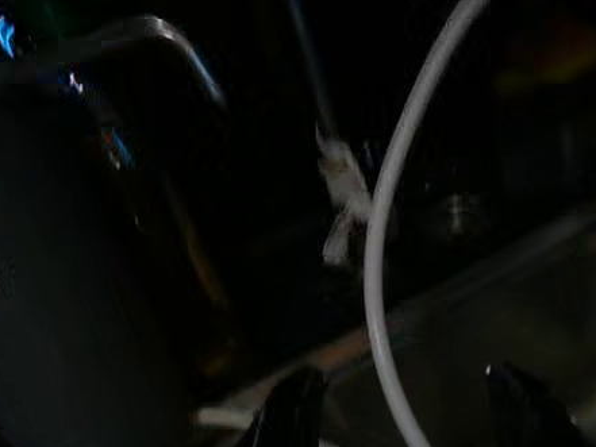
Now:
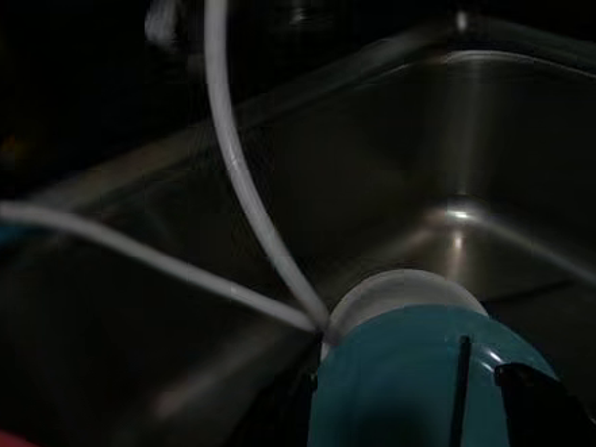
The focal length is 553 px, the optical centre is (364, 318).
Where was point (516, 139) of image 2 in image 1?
out of view
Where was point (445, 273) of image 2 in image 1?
out of view
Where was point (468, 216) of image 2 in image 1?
out of view
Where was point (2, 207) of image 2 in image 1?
[202, 413]
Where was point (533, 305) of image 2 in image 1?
out of view
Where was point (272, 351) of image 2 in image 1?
out of view
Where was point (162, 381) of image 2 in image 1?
out of view
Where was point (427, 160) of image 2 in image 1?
out of view
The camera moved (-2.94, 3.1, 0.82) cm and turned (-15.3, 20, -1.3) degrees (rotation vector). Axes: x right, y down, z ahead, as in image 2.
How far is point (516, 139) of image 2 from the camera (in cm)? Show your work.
In image 1: out of view, so can't triangulate
Depth ≈ 53.1 cm
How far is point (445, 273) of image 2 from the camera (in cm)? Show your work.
In image 1: out of view, so can't triangulate
Depth ≈ 57.5 cm
